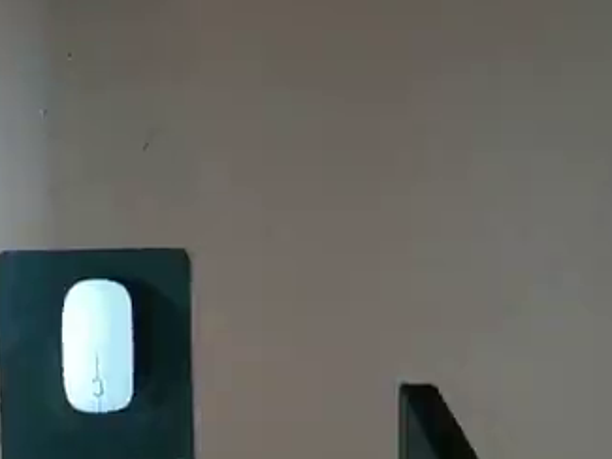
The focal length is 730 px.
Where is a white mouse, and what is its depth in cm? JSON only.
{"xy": [96, 318], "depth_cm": 58.2}
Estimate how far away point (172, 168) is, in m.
0.602
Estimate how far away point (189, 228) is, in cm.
60.5
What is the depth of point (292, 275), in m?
0.609
